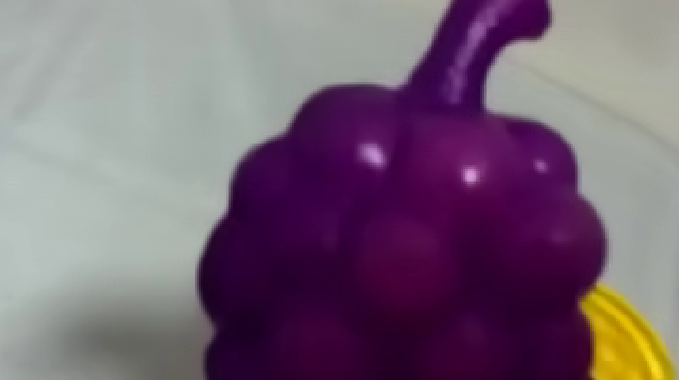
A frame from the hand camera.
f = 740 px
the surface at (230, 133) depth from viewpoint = 16.9 inches.
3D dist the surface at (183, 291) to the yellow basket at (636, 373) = 9.4 inches.
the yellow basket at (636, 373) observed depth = 13.0 inches.
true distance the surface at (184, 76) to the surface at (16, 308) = 6.6 inches.
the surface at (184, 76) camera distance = 17.2 inches.
